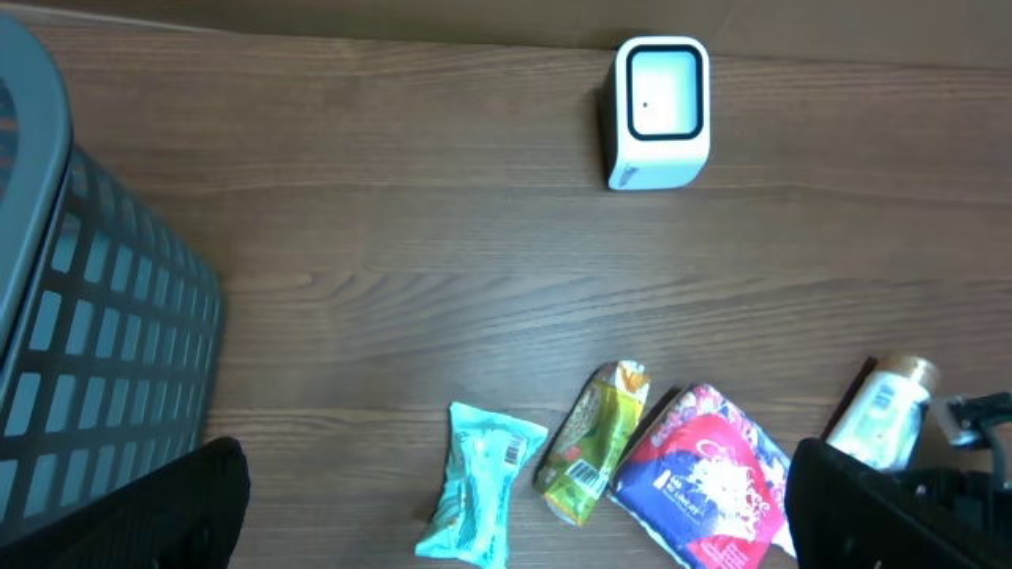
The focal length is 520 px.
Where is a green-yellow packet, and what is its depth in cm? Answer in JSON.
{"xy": [574, 474], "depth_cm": 40.5}
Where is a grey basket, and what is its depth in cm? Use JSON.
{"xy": [111, 299], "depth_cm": 27.4}
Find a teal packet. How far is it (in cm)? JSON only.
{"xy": [497, 441], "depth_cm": 43.1}
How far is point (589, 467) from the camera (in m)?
0.407
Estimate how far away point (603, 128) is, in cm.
53.2
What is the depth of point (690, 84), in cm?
46.8
